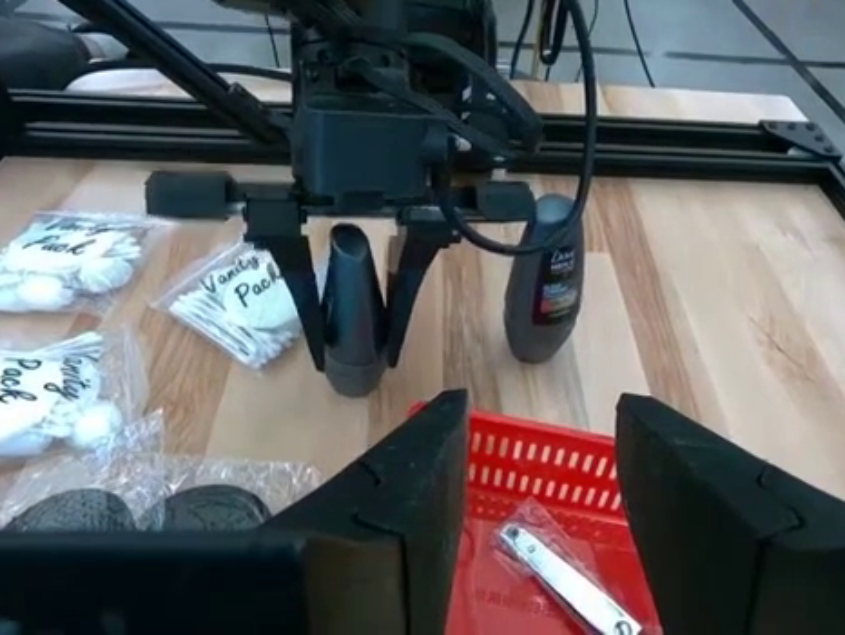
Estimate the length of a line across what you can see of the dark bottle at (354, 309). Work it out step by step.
Actual span ≈ 3.0 cm
Edges: (323, 311), (383, 309)
Span in the image = √((383 − 323)² + (311 − 309)²) = 60 px
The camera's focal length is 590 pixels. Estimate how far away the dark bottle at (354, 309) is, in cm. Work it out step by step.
Depth = focal length × actual span / span in the image = 590 × 3.0 / 60 = 29.5 cm
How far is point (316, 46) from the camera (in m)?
0.258
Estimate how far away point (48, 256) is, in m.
0.373
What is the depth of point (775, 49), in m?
3.075
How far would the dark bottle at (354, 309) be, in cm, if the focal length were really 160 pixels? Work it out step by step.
Depth = focal length × actual span / span in the image = 160 × 3.0 / 60 = 8.0 cm
